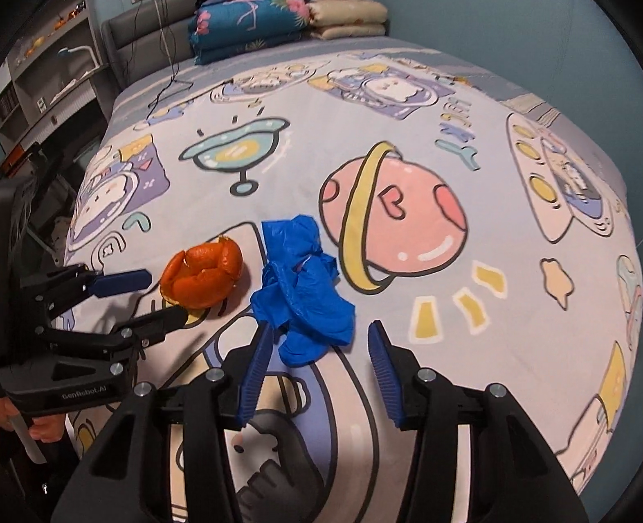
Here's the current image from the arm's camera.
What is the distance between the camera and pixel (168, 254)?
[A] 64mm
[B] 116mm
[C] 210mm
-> [C] 210mm
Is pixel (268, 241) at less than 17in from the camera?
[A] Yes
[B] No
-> [A] Yes
